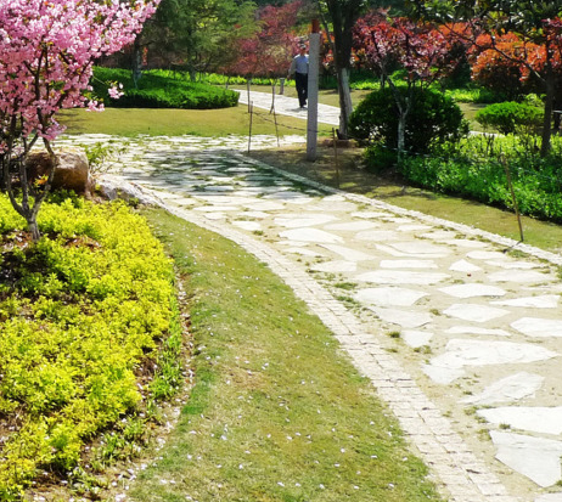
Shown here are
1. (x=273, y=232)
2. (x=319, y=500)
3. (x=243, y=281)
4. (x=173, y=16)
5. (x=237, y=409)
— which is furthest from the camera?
(x=173, y=16)

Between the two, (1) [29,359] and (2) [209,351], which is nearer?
(1) [29,359]

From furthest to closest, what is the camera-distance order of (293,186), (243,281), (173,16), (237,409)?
(173,16) > (293,186) > (243,281) > (237,409)

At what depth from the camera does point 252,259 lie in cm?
881

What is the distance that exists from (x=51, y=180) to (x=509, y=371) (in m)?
4.84

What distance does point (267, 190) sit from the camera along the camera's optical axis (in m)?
12.8

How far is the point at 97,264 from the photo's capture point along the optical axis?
23.4ft

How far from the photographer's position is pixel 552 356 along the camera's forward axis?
6723mm

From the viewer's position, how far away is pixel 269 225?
10.5 meters

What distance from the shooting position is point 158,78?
2702cm

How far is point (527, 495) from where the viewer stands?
15.9ft

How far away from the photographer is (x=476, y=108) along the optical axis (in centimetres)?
2442

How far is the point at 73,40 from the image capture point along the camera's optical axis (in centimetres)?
673

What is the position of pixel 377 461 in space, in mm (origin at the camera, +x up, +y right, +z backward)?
(-1245, 556, -5076)

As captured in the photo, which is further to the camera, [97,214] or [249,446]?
[97,214]

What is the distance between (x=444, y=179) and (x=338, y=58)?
494 centimetres

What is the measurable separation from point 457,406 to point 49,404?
2.83m

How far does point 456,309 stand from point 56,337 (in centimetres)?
380

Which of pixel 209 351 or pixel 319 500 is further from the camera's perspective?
pixel 209 351

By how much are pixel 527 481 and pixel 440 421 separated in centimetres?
78

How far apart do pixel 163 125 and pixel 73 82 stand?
1296 centimetres

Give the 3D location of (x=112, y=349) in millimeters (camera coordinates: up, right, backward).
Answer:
(-701, -1214, -5642)

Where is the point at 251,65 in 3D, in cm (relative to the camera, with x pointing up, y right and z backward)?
(788, -125, -3265)
